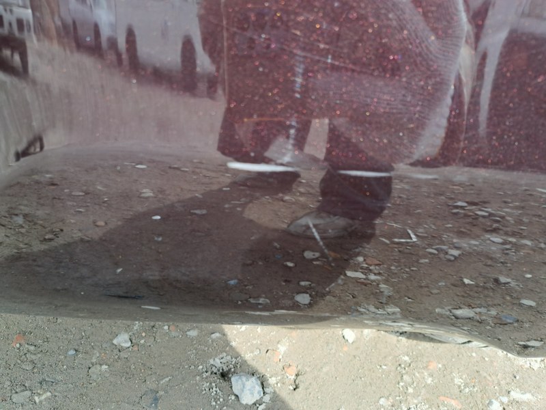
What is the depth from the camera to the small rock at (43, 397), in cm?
63.8
